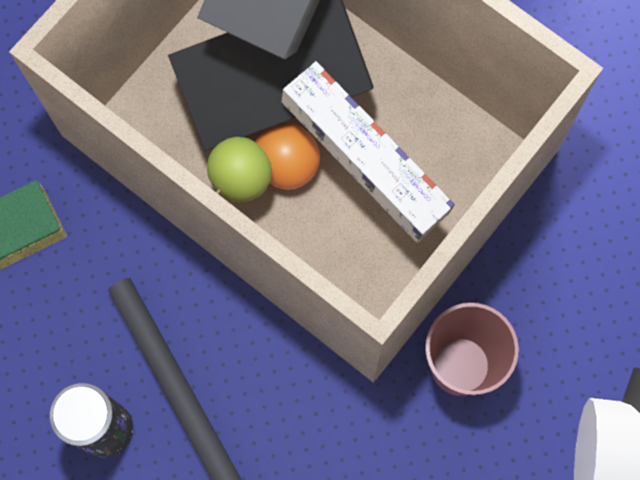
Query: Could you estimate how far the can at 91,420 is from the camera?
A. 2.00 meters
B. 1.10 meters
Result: B
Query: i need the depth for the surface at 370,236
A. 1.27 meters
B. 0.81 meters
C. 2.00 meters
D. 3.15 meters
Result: A
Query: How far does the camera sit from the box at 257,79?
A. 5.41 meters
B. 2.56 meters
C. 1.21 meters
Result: C
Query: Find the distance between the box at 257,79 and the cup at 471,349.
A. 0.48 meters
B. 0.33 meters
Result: B
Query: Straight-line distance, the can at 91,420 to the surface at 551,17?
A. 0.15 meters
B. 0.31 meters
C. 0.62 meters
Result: C
